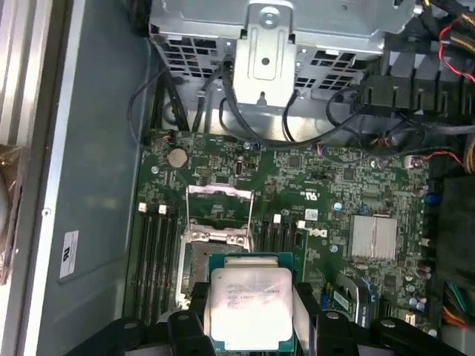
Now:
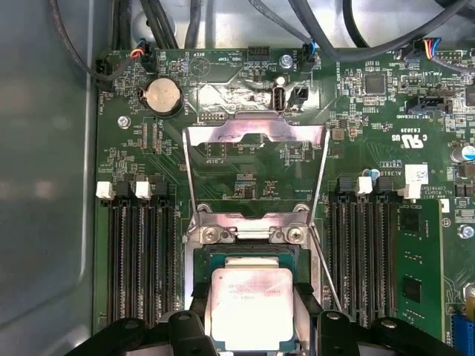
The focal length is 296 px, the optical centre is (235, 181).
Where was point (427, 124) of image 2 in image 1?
[320, 187]
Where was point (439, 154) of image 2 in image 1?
[325, 205]
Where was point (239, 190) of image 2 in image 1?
[213, 213]
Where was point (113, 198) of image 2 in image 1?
[146, 211]
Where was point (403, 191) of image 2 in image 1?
[297, 223]
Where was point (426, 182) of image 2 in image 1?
[316, 219]
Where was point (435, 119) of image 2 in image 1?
[325, 185]
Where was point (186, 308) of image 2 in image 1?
[178, 274]
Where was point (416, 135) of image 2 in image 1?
[314, 193]
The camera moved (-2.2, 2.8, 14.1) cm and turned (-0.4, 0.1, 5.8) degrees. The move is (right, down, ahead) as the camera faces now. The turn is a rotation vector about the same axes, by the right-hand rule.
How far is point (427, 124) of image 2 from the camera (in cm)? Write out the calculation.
In image 1: (320, 187)
Lens distortion: small
Corrected for the turn = (320, 187) rotated by (0.4, -0.1, -5.8) degrees = (320, 176)
Shift in x = 320 − 427 = -107 px
Pixels from centre = 320 − 235 = 85 px
Depth = (focal length × move right − pixels from centre × move ahead) ÷ shift = (296 × (-2.2) − 85 × 14.1) ÷ (-107) = (-651.2 − 1198.5) ÷ (-107) = -1849.7 ÷ (-107) = 17.3 cm
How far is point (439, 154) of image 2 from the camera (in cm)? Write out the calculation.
In image 1: (325, 205)
Lens distortion: small
Corrected for the turn = (325, 205) rotated by (0.4, -0.1, -5.8) degrees = (326, 194)
Shift in x = 326 − 439 = -113 px
Pixels from centre = 326 − 235 = 91 px
Depth = (focal length × move right − pixels from centre × move ahead) ÷ shift = (296 × (-2.2) − 91 × 14.1) ÷ (-113) = (-651.2 − 1283.1) ÷ (-113) = -1934.3 ÷ (-113) = 17.1 cm
